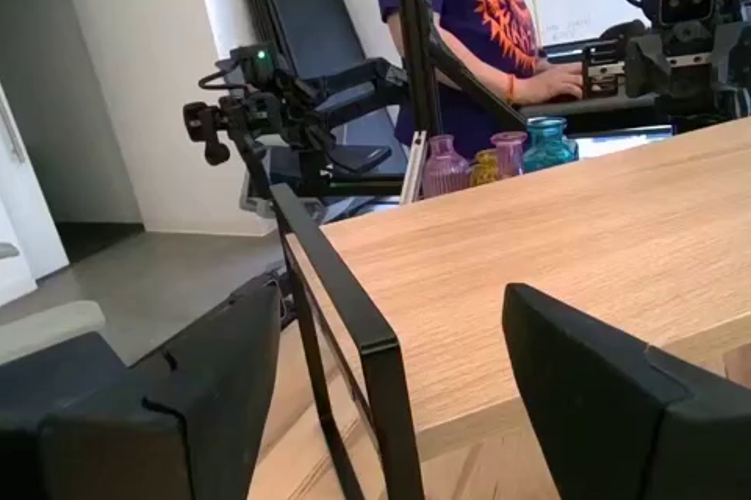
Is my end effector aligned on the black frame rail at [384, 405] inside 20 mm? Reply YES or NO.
NO
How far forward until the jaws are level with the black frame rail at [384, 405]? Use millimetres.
about 13 mm
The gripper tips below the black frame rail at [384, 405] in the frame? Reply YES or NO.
NO
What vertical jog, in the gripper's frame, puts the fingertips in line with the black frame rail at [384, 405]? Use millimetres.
39 mm down
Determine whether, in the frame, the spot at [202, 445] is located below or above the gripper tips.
below
